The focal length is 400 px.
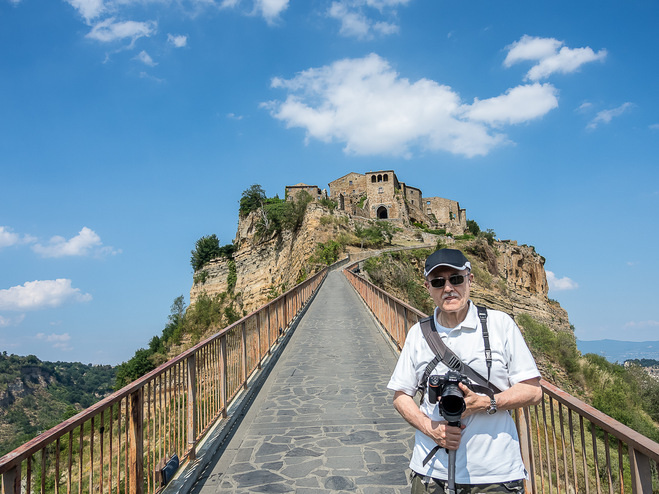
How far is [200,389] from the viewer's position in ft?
16.7

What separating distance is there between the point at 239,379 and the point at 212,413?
129cm

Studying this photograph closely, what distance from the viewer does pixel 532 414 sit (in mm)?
7051

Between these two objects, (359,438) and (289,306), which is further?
(289,306)

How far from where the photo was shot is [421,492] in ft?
7.26

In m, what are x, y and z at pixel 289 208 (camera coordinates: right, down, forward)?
(-5.16, -4.97, 51.06)

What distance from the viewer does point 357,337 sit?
467 inches

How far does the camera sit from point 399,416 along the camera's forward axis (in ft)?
19.8

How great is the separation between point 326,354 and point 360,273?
21.7 m

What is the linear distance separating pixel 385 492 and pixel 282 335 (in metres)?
8.19

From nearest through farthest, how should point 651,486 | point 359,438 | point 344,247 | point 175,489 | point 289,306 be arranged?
point 651,486, point 175,489, point 359,438, point 289,306, point 344,247

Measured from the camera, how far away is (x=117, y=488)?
3.16 meters

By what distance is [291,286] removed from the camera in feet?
128

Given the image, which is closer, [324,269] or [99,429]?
[99,429]

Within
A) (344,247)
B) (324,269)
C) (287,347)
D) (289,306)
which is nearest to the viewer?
(287,347)

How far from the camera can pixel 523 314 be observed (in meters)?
30.9

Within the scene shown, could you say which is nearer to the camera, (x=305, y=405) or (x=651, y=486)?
(x=651, y=486)

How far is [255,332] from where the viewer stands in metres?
8.26

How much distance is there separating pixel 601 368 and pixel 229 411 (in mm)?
30216

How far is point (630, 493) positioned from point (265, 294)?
1555 inches

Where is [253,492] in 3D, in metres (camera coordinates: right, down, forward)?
(-0.76, 2.44, 3.95)

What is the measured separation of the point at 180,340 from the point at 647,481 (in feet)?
168

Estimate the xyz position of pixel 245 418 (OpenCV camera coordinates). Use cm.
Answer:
(-127, 260, 602)
